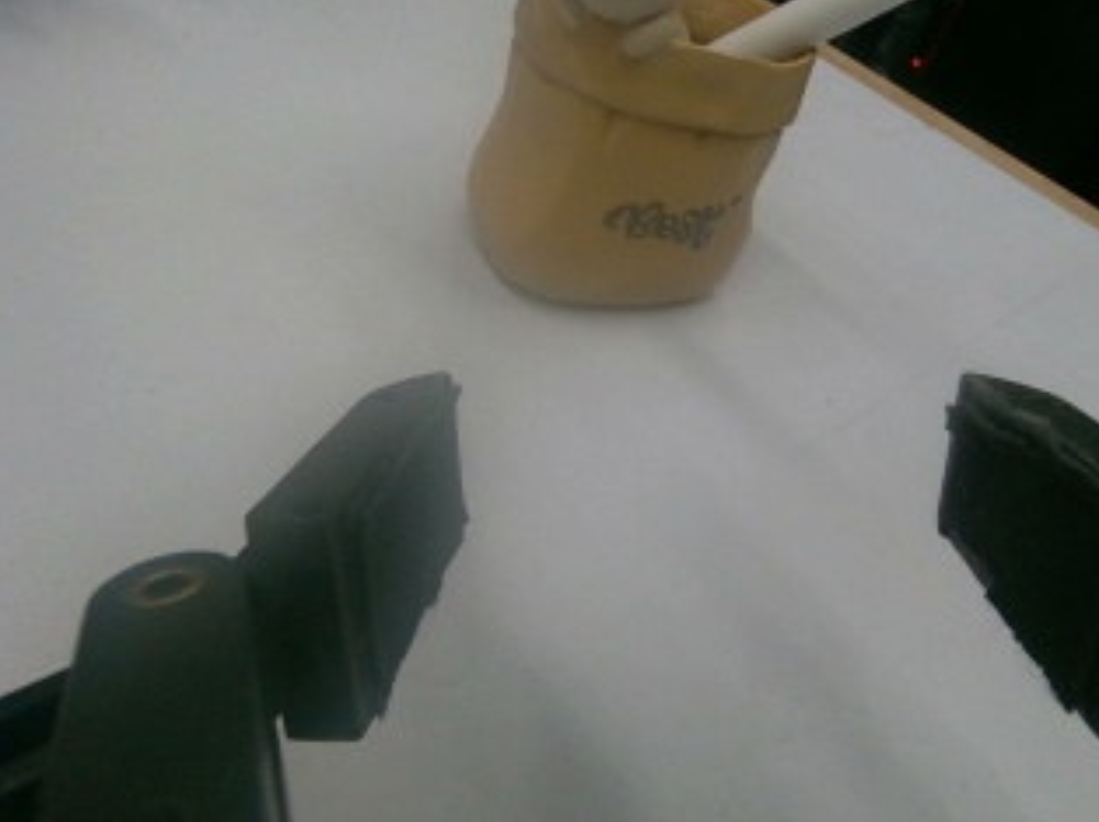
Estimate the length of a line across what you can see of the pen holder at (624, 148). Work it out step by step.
Actual span ≈ 7.2 cm
Edge pixels: (503, 103), (762, 177)
Apparent span = √((762 - 503)² + (177 - 103)²) = 269 px
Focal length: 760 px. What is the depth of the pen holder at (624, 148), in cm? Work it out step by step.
Depth = focal length · actual span / apparent span = 760 · 7.2 / 269 = 20.3 cm
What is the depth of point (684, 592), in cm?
16.2
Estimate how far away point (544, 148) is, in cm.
19.2
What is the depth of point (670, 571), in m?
0.165
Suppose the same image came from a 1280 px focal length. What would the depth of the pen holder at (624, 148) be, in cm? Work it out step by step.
Depth = focal length · actual span / apparent span = 1280 · 7.2 / 269 = 34.3 cm
